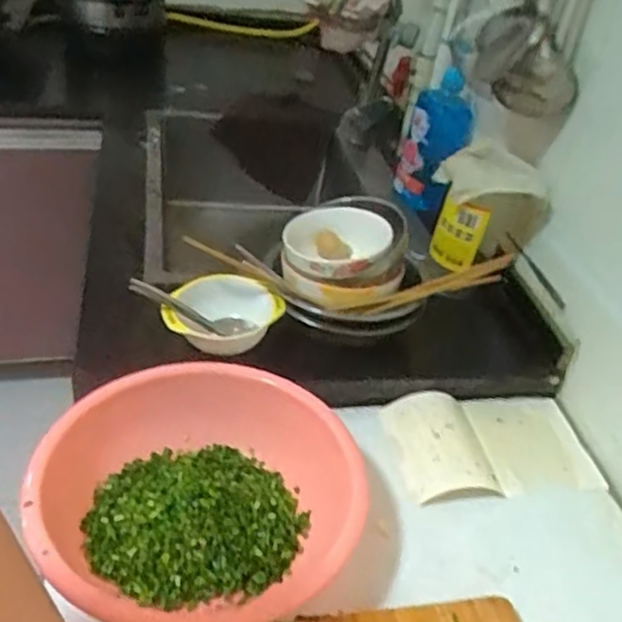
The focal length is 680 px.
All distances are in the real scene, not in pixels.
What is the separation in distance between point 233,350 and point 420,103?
59.4cm

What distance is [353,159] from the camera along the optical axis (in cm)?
135.2

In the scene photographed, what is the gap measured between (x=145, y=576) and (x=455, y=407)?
1.348 ft

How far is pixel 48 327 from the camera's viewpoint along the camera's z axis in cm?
156.8

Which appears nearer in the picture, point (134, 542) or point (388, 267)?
point (134, 542)

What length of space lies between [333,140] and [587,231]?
0.658m

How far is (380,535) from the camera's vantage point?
2.309 ft

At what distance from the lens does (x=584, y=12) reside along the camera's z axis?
67.4cm

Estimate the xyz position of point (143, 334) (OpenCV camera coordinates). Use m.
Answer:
(-0.220, 0.031, 0.899)

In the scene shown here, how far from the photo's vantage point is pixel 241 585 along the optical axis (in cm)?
62.4

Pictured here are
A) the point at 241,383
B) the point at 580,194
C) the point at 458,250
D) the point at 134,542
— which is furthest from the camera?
the point at 458,250

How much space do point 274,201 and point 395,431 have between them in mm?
777

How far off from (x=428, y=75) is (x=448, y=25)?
259 mm

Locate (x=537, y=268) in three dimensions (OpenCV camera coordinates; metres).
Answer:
(0.299, -0.055, 0.903)

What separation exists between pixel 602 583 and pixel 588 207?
1.373ft

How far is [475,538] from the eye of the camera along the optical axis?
69.2 centimetres

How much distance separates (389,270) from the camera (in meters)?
0.824

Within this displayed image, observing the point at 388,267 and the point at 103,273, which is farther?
the point at 103,273

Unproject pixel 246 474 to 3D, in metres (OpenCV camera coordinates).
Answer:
(-0.067, 0.169, 0.701)

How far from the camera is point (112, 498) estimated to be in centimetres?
65.7

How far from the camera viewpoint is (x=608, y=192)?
75.9 cm

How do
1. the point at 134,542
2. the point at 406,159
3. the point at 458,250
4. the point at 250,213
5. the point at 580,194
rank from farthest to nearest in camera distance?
the point at 250,213, the point at 406,159, the point at 458,250, the point at 580,194, the point at 134,542

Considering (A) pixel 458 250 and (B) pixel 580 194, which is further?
(A) pixel 458 250
